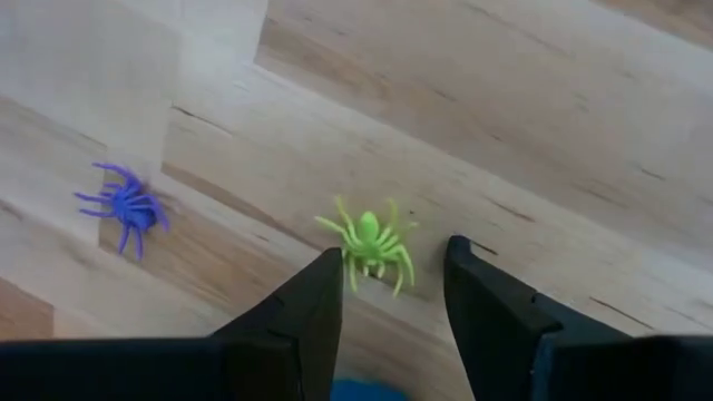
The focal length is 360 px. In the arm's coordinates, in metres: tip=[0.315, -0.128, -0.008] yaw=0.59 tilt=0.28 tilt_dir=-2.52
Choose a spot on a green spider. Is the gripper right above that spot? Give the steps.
Green spider: at (370, 242)
Where the gripper would land: (398, 261)
Gap right in the picture ≈ -0.009 m
Gap up in the picture ≈ 0.007 m
Picture right, in the arm's axes = (cos(yaw), sin(yaw)) = (cos(0.59), sin(0.59)) = (0.831, 0.556)
Picture up, in the arm's axes = (-sin(yaw), cos(yaw)) = (-0.556, 0.831)
Move = gap right * picture right + gap up * picture up = -0.009 * (0.831, 0.556) + 0.007 * (-0.556, 0.831) = (-0.011, 0.001) m
Goal = tip + move = (0.315, -0.128) + (-0.011, 0.001) = (0.304, -0.127) m
Length of the move = sqrt((-0.011)^2 + 0.001^2) = 0.011 m
Lined up (within 0.02 m)? 0.011 < 0.02, so yes
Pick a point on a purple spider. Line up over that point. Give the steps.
Purple spider: at (124, 205)
Where the gripper would land: (398, 261)
Gap right in the picture ≈ -0.095 m
Gap up in the picture ≈ 0.011 m
Picture right, in the arm's axes = (cos(yaw), sin(yaw)) = (cos(0.59), sin(0.59)) = (0.831, 0.556)
Picture up, in the arm's axes = (-sin(yaw), cos(yaw)) = (-0.556, 0.831)
Move = gap right * picture right + gap up * picture up = -0.095 * (0.831, 0.556) + 0.011 * (-0.556, 0.831) = (-0.085, -0.044) m
Goal = tip + move = (0.315, -0.128) + (-0.085, -0.044) = (0.230, -0.172) m
Length of the move = sqrt((-0.085)^2 + (-0.044)^2) = 0.096 m
Already lined up (within 0.02 m)? 0.096 >= 0.02, so no
